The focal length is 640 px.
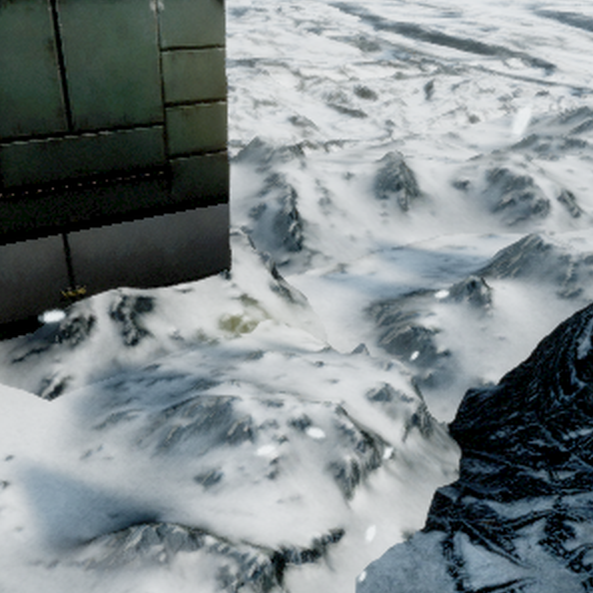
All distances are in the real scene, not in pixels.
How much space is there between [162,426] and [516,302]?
13.2 ft

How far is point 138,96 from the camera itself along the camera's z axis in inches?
233

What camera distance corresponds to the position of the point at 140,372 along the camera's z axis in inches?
217

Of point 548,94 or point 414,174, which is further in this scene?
point 548,94

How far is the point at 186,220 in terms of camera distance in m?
6.54

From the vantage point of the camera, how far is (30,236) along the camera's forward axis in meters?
5.51

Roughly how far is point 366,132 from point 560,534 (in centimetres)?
1218

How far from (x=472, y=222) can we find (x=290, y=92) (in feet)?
28.7

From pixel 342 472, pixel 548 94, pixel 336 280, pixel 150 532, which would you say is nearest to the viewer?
pixel 150 532

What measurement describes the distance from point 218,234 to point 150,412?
2632 mm

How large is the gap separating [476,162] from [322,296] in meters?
5.24

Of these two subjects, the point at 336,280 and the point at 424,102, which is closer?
the point at 336,280

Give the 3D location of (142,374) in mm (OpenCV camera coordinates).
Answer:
(-1354, 688, 5447)

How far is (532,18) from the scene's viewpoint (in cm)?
3703

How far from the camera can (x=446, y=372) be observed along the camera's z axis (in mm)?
6110

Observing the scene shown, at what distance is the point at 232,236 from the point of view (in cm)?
758

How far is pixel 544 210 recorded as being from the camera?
10.2 meters

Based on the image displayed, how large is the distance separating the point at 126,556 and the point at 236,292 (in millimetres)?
3840

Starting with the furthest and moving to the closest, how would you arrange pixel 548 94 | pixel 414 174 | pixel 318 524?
pixel 548 94, pixel 414 174, pixel 318 524

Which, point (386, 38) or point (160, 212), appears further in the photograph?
point (386, 38)

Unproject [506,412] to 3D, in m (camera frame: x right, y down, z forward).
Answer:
(1.69, 0.99, 5.41)

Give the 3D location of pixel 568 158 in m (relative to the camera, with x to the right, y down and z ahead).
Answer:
(4.39, -2.10, 12.03)

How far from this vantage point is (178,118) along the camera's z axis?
6.22 metres
